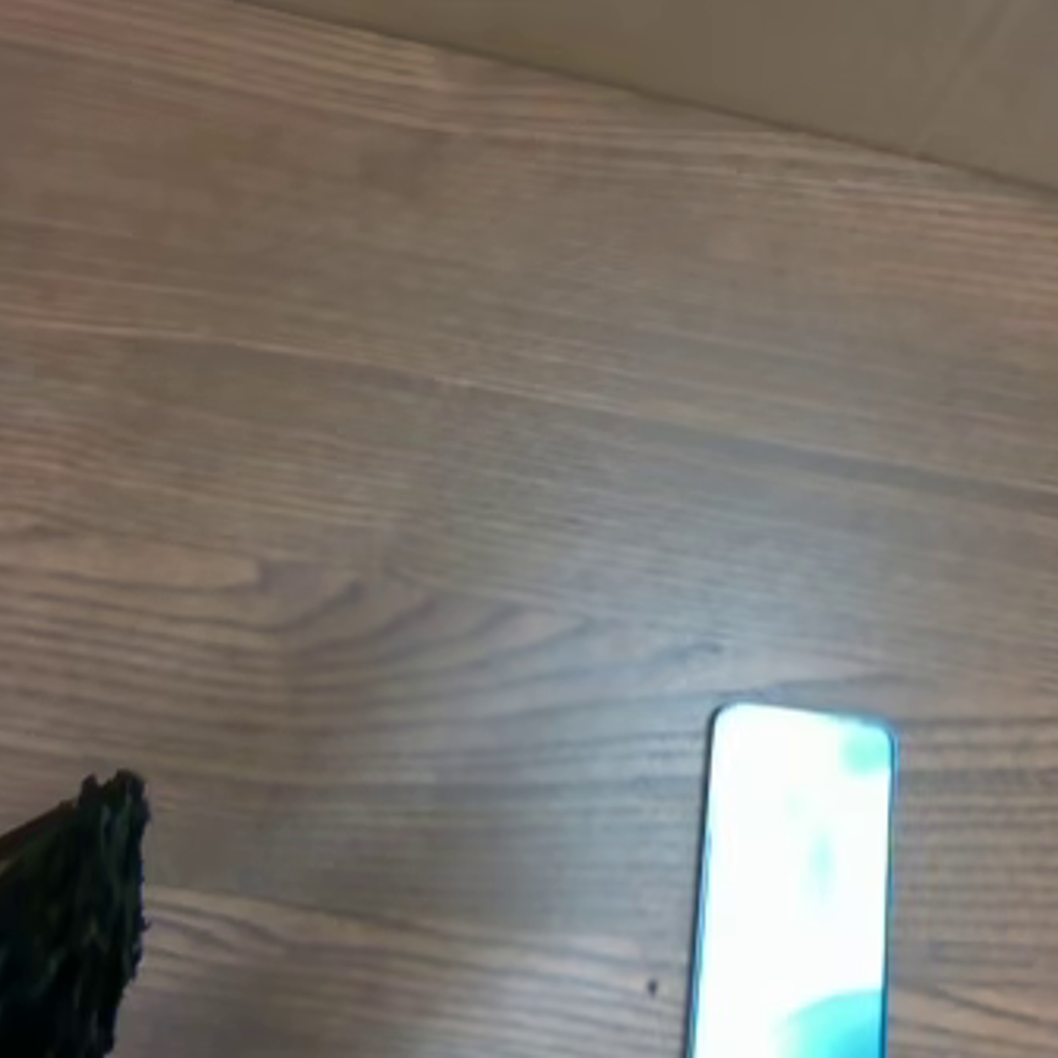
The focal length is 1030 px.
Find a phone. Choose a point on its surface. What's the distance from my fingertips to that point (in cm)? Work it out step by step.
Where the fingertips would meet: pixel (628, 855), depth ≈ 9.5 cm
Phone: pixel (795, 873), depth ≈ 39.3 cm
Forward = object depth − fingertip depth = 39.3 − 9.5 = 29.8 cm
Right of the fingertips ≈ 6.1 cm
Down from the fingertips ≈ 11.3 cm
Total distance = √(forward² + right² + down²) = √(29.8² + 6.1² + 11.3²) = 32.4 cm
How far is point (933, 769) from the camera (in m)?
0.422
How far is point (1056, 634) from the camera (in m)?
0.448
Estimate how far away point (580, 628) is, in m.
0.414
